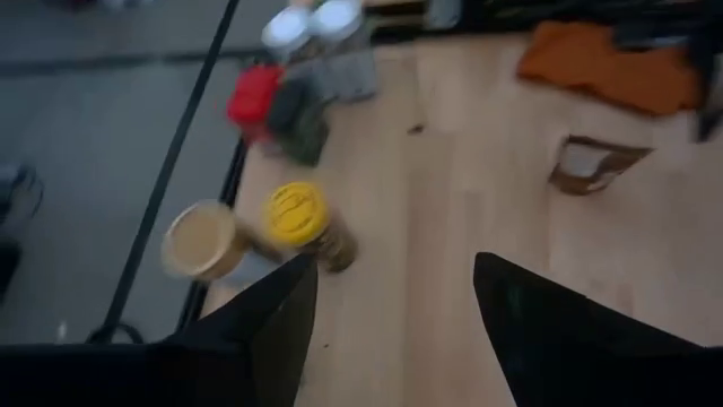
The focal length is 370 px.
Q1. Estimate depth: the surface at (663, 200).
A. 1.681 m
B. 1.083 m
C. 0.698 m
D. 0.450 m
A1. D

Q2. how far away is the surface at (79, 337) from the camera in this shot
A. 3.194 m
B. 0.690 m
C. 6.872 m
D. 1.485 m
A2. D

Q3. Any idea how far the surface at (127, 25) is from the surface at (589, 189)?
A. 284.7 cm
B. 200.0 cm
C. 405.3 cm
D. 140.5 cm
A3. A

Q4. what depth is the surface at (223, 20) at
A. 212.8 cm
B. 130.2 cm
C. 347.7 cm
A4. A

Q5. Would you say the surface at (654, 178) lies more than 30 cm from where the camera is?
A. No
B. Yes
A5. B

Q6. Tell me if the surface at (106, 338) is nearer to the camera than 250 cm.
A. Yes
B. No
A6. A

